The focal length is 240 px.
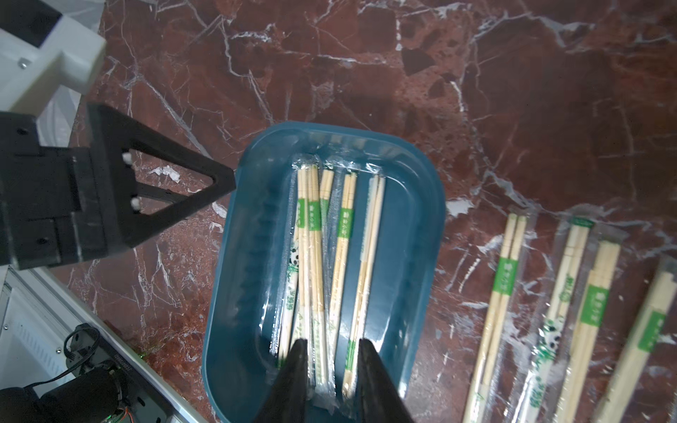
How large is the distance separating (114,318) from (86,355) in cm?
5.3

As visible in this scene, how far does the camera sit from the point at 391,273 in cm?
22.2

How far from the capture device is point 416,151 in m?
0.157

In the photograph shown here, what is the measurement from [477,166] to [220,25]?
12.76 inches

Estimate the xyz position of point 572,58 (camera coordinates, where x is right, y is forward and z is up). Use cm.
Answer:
(18.9, 18.5, 11.2)

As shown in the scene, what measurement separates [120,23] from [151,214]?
0.396 m

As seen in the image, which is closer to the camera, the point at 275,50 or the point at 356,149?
the point at 356,149

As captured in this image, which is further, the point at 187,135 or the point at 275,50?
the point at 187,135

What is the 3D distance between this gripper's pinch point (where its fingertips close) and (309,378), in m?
0.178

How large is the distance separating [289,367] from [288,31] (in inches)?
11.71

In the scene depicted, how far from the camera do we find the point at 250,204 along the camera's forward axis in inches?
8.63

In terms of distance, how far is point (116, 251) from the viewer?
0.365 ft

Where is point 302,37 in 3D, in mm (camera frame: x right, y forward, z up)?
(-31, 255, 175)

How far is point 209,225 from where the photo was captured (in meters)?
0.291

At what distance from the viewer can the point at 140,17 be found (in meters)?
0.329

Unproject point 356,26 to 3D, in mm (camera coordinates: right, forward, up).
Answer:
(24, 238, 173)

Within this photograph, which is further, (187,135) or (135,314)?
(135,314)

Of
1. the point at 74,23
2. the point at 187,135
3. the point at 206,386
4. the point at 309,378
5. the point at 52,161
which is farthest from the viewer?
the point at 187,135

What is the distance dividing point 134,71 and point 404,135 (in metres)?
0.380

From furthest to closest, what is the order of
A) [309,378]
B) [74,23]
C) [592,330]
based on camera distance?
[309,378], [592,330], [74,23]

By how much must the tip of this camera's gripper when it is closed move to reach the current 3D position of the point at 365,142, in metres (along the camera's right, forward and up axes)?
(0.024, 0.083, 0.099)

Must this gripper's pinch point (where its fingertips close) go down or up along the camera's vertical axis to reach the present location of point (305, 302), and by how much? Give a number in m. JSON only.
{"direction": "down", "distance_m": 0.034}

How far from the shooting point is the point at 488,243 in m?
0.201

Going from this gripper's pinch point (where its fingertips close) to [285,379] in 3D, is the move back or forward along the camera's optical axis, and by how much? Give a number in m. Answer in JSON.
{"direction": "back", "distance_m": 0.024}

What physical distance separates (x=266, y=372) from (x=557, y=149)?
32.7 cm

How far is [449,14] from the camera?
0.212 m

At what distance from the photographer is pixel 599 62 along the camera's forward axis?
0.180 m
